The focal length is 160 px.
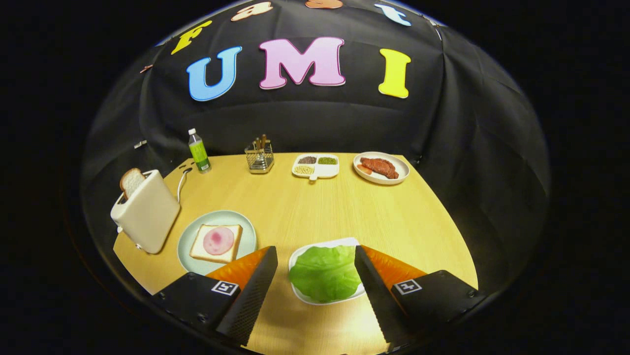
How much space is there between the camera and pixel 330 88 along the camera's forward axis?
1.810ft

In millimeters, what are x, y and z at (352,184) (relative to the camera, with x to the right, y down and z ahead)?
(101, 2, 477)

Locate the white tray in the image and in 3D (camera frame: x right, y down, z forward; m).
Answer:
(322, 244), at (0.007, 0.132, 0.290)

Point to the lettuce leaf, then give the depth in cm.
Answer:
(326, 272), 21.0 cm

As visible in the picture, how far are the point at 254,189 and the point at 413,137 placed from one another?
76.2cm

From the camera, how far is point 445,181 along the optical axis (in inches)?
25.94

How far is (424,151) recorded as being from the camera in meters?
0.74

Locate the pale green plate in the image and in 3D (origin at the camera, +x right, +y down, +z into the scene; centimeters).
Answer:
(191, 235), at (-29.3, 13.6, 26.4)

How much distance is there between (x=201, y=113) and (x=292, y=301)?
3.006ft

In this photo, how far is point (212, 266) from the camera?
21.9 cm

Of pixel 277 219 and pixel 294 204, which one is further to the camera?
pixel 294 204

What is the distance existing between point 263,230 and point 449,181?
86.8 cm

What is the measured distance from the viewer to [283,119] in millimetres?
635

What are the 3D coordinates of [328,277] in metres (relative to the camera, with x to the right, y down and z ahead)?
(0.013, 0.158, 0.201)

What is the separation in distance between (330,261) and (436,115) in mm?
882

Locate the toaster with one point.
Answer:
(146,212)

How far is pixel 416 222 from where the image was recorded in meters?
0.33

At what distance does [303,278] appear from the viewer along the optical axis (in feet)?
0.67

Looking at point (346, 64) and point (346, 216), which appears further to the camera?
point (346, 64)

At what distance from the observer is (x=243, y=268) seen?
96mm

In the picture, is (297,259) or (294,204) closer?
(297,259)
